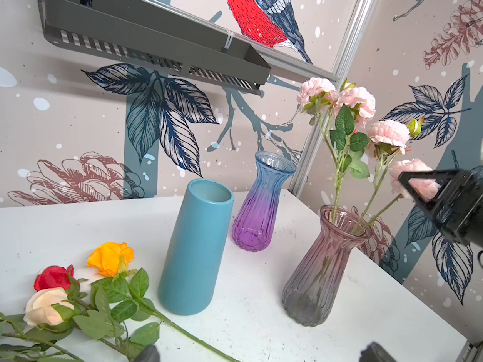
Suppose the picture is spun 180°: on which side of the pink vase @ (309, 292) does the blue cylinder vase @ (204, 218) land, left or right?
Right.
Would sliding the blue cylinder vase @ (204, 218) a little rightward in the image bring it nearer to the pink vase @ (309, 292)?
Yes.
